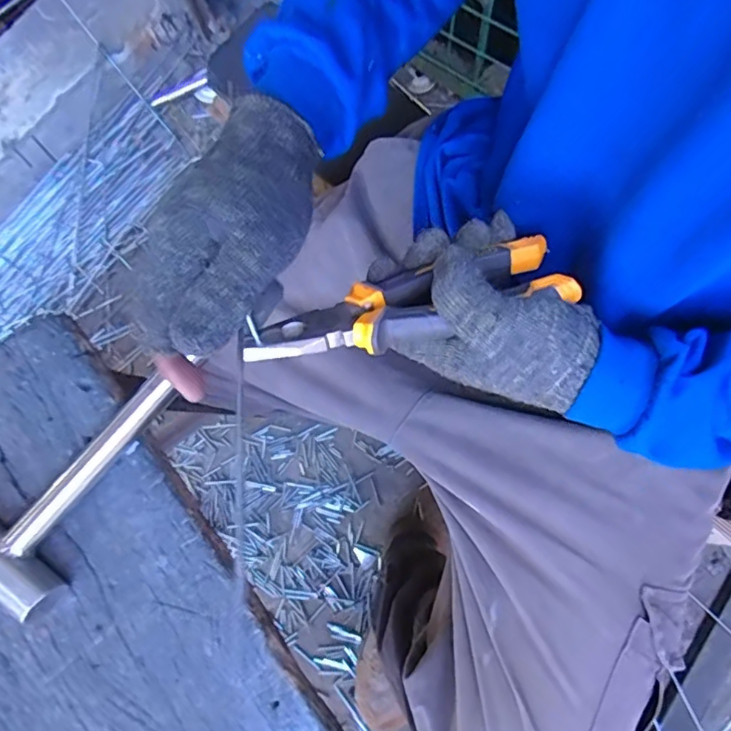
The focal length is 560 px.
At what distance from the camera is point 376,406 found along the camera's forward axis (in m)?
0.458

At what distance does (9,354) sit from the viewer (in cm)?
48.5

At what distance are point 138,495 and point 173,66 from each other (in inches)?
32.60

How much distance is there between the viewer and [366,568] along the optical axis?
0.810 meters

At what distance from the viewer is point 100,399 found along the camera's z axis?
47.3cm

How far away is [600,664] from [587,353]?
0.200m

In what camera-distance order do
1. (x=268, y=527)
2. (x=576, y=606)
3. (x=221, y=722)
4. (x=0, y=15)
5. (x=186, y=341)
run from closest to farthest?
(x=186, y=341), (x=576, y=606), (x=221, y=722), (x=268, y=527), (x=0, y=15)

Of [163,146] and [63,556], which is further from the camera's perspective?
[163,146]

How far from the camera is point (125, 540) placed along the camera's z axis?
1.462ft

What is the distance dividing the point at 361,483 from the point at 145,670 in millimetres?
449

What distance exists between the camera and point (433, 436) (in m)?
0.432

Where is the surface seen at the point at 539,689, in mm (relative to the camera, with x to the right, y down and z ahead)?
(110, 204, 327)

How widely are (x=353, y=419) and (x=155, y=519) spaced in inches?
6.94

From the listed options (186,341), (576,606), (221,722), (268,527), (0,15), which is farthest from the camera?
(0,15)

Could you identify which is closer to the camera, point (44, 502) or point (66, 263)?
point (44, 502)

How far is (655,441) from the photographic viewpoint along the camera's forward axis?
292 mm

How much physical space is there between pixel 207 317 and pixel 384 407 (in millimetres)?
203

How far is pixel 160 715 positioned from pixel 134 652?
5.1cm

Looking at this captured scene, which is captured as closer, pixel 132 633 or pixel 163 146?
pixel 132 633

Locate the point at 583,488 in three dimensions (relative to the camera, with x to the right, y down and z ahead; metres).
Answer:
(0.157, 0.089, 0.382)

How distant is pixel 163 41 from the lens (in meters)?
0.991

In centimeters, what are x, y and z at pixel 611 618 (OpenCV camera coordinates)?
(16.0, 16.5, 33.9)

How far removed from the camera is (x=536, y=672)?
0.333 metres
